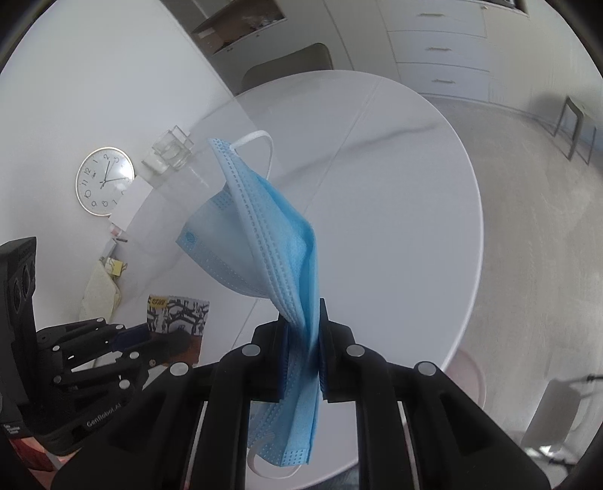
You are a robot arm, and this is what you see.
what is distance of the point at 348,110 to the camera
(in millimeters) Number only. 430
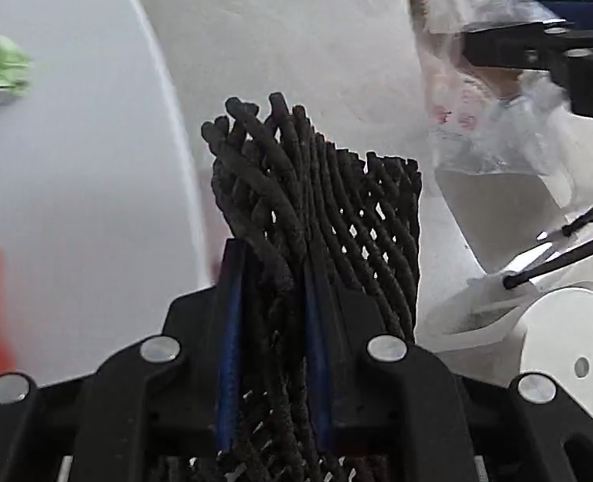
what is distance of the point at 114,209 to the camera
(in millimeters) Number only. 264
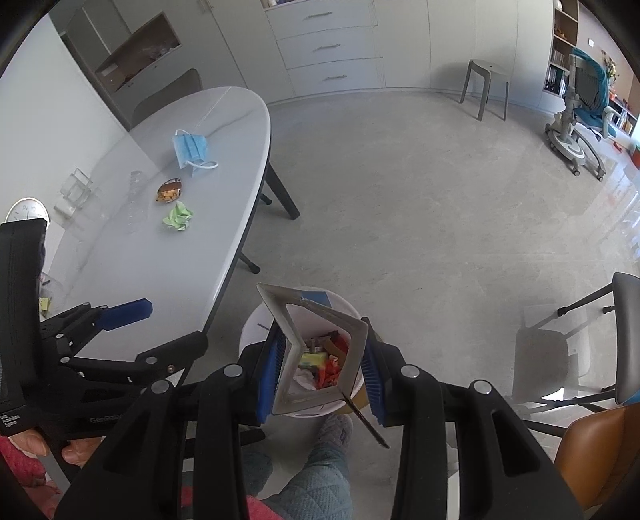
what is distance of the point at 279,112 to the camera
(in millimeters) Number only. 1842
